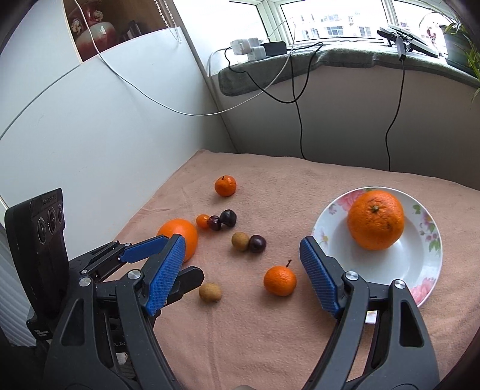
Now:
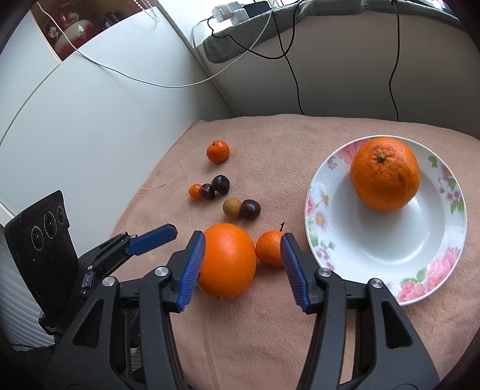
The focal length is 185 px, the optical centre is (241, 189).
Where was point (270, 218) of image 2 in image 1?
[274, 253]
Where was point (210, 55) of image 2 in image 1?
[223, 87]
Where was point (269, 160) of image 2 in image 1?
[274, 200]
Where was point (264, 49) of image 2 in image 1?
[277, 91]
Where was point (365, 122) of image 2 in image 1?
[361, 172]
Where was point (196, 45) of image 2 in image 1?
[212, 74]
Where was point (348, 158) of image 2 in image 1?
[345, 205]
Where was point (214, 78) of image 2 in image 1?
[225, 112]
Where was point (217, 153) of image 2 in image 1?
[226, 187]
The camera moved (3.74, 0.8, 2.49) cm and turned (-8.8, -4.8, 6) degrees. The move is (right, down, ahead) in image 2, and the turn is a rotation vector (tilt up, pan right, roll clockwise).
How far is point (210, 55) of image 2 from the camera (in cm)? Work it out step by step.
Match in image 1: (223, 87)
Lens distortion: too large to triangulate
Depth ≈ 40.3 cm
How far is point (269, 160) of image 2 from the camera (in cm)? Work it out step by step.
Match in image 1: (274, 200)
Lens distortion: small
Without the rotation = (274, 200) rotated by (8.8, 4.8, -6) degrees = (290, 167)
Disparity in x = 290 - 269 = 21 px
Pixels from centre = 290 - 241 = 49 px
Depth = (focal length * move right - pixels from centre * move ahead) / disparity = (185 * 3.74 - 49 * 2.49) / 21 = (691.9 - 122.01) / 21 = 569.89 / 21 = 27.1 cm
